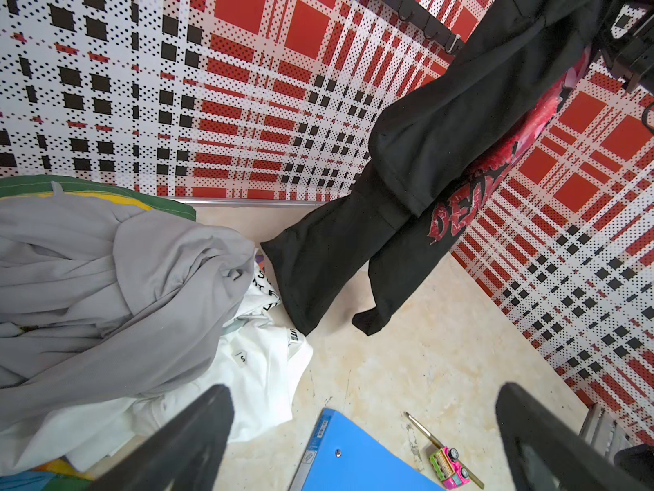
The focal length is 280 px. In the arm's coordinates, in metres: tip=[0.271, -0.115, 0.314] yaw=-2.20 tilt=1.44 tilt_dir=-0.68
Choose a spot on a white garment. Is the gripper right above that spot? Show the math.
White garment: at (255, 382)
Going straight down, the gripper lands: below the image
Error right in the image ≈ -0.034 m
Error up in the image ≈ 0.145 m
Image right, in the arm's axes = (cos(yaw), sin(yaw)) = (cos(-2.20), sin(-2.20)) = (-0.589, -0.808)
Image up, in the arm's axes = (-sin(yaw), cos(yaw)) = (0.808, -0.589)
Move = error right * image right + error up * image up = -0.034 * (-0.589, -0.808) + 0.145 * (0.808, -0.589) = (0.137, -0.058) m
Goal = tip + move = (0.271, -0.115) + (0.137, -0.058) = (0.408, -0.173) m
Distance to move = sqrt(0.137^2 + (-0.058)^2) = 0.149 m
Lined up (within 0.02 m)? 0.149 >= 0.02, so no
